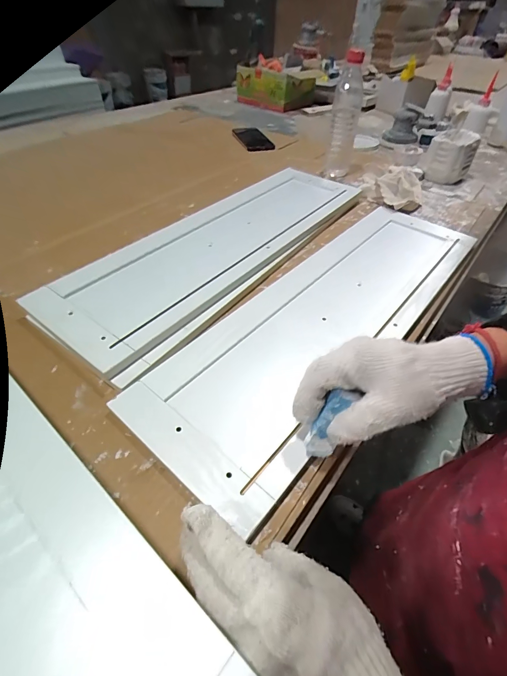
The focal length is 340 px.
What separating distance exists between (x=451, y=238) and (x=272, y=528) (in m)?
0.542

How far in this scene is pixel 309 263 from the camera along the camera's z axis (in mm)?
503

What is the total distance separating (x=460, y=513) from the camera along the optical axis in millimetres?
260

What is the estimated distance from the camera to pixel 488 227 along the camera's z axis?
2.107ft

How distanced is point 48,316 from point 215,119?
3.581 feet

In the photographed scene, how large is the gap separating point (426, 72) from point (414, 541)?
275.1 centimetres

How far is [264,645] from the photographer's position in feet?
0.579

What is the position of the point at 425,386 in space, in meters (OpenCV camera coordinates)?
(0.122, 0.034, 0.239)

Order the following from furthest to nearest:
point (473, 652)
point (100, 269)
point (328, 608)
point (100, 269)
point (473, 652)
point (328, 608)

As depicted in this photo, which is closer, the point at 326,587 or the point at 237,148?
the point at 326,587

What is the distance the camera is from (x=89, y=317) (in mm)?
403

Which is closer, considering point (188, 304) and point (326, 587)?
point (326, 587)

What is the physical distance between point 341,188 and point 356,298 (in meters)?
0.313

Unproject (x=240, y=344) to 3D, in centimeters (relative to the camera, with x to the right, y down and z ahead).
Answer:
(-1.6, 0.8, 39.2)

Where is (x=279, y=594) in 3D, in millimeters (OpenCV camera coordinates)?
(14, 143, 188)

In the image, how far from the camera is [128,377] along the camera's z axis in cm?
35.0

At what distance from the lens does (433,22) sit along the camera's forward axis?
78.70 inches

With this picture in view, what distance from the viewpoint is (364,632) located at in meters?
0.186

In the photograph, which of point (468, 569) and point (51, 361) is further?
point (51, 361)

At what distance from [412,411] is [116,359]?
0.919ft

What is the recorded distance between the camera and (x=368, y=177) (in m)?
0.775

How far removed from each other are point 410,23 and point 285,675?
2.489 m

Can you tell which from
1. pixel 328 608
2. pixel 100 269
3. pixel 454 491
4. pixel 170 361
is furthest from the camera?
pixel 100 269
